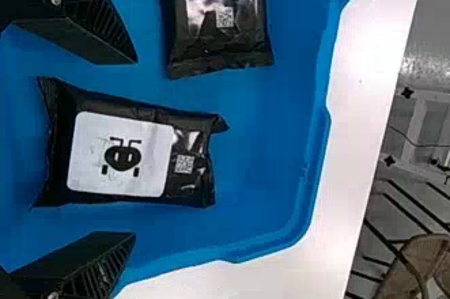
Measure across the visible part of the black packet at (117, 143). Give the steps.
Actual span ≈ 11.0 cm
Endpoints: (49, 142), (208, 145)
Apparent span = sqrt((208 - 49)^2 + (145 - 142)^2) = 159 px
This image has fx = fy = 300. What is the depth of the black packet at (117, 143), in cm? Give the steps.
Depth = focal length * actual span / apparent span = 300 * 11.0 / 159 = 20.8 cm
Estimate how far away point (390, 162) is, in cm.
115.7
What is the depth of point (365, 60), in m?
0.342
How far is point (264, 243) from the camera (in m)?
0.250
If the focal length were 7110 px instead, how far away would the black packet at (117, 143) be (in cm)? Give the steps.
Depth = focal length * actual span / apparent span = 7110 * 11.0 / 159 = 491.9 cm
